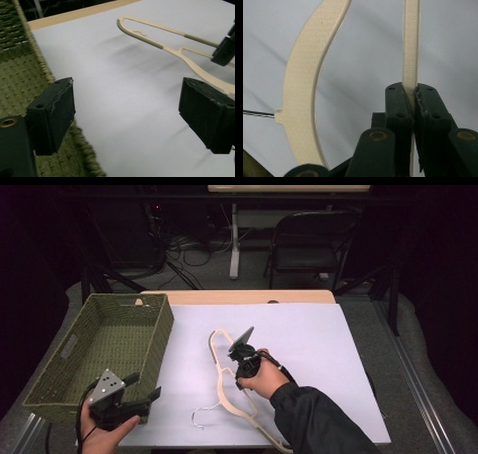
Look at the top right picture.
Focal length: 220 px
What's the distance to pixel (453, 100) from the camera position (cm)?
around 14.0 cm
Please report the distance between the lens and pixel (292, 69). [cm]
around 8.9 cm
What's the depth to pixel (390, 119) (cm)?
around 7.5 cm
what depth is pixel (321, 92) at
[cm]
around 17.7 cm
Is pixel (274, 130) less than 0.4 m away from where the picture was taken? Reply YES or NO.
YES
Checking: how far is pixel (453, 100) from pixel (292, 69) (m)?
around 0.102 m
